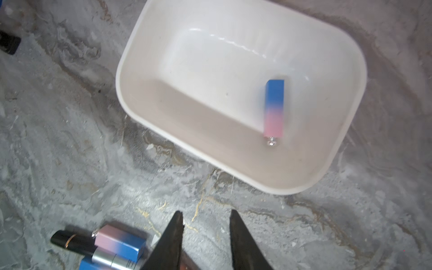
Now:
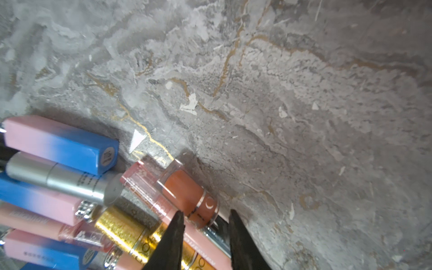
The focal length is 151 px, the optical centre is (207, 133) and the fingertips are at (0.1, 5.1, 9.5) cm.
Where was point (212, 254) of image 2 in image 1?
out of view
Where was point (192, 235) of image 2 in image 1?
out of view
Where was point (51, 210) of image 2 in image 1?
out of view
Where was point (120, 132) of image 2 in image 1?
[147, 235]
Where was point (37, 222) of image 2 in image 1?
out of view
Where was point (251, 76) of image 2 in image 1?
[207, 213]
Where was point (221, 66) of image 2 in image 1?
[195, 208]
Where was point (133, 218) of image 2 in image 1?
out of view
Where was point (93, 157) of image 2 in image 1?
[136, 252]
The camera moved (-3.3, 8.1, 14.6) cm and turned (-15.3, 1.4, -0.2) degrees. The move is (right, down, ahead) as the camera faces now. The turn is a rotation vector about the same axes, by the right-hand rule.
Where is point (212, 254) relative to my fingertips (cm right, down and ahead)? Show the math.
Same point in image 1: out of view, so can't triangulate
Estimated depth ≈ 10.7 cm
Right of the camera ≈ 0.4 cm
Down from the camera ≈ 8.0 cm
Offset = (right, down, depth) - fingertips = (0.4, 8.0, 10.7) - (0.1, 5.1, 9.5) = (0.3, 2.9, 1.2) cm
Is that point where the fingertips would close? no
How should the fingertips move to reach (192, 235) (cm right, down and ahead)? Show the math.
Same point in image 1: out of view, so can't triangulate
Estimated depth ≈ 10.5 cm
Right of the camera ≈ -1.1 cm
Down from the camera ≈ 6.6 cm
Offset = (right, down, depth) - fingertips = (-1.1, 6.6, 10.5) - (0.1, 5.1, 9.5) = (-1.2, 1.5, 1.0) cm
Is that point where the fingertips would close? no
